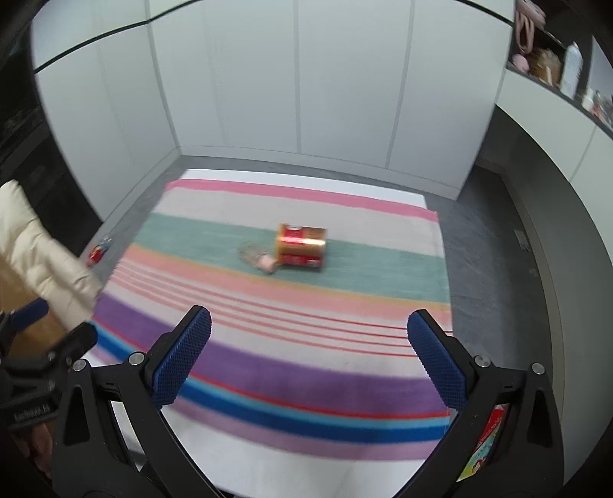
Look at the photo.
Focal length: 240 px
What is the depth value of the spot at (x=186, y=66)?
a. 906 mm
b. 512 mm
a
does the spot at (x=229, y=131) sit closer to the lens than the spot at (x=280, y=321) does
a. No
b. Yes
a
Along the viewing direction, how far away is the spot at (x=439, y=85)?
a. 718 mm
b. 1033 mm
a
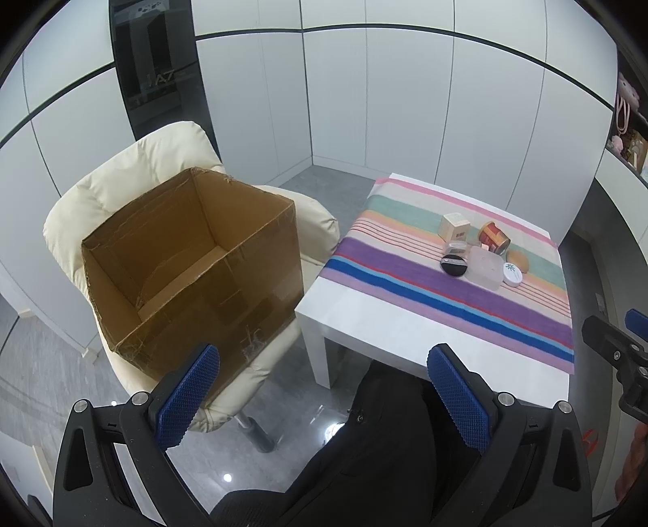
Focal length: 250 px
What is the depth value of the spot at (x=409, y=74)?
a. 444 mm
b. 931 mm
b
does the spot at (x=426, y=231) sit closer to the lens than the spot at (x=213, y=187) does
a. No
b. Yes
a
Along the viewing direction, how far away is the spot at (x=231, y=400)?
a. 1478 mm
b. 572 mm
c. 919 mm
d. 355 mm
d
